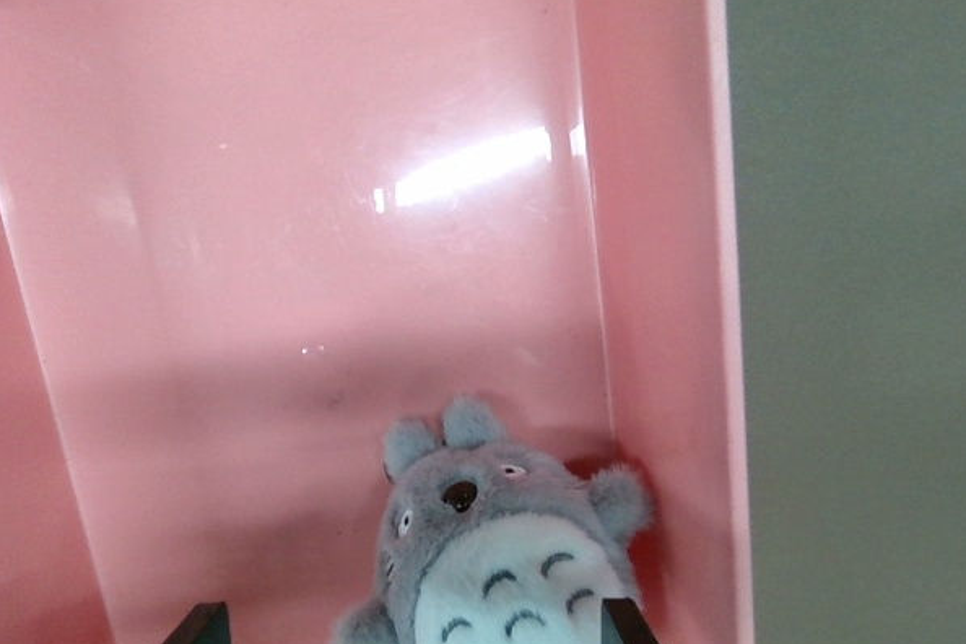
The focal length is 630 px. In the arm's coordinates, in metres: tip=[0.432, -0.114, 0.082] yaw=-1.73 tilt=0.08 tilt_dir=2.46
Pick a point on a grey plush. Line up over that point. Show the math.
Grey plush: at (495, 602)
Where the gripper would land: (424, 563)
Offset right in the picture ~ 0.021 m
Offset up in the picture ~ -0.008 m
Picture right, in the arm's axes = (cos(yaw), sin(yaw)) = (cos(-1.73), sin(-1.73)) = (-0.159, -0.987)
Picture up, in the arm's axes = (-sin(yaw), cos(yaw)) = (0.987, -0.159)
Move = offset right * picture right + offset up * picture up = 0.021 * (-0.159, -0.987) + (-0.008) * (0.987, -0.159) = (-0.011, -0.019) m
Target = tip + move = (0.432, -0.114) + (-0.011, -0.019) = (0.421, -0.133) m
Distance to move = sqrt((-0.011)**2 + (-0.019)**2) = 0.022 m
Lined up before the move (within 0.02 m)? 0.022 >= 0.02, so no
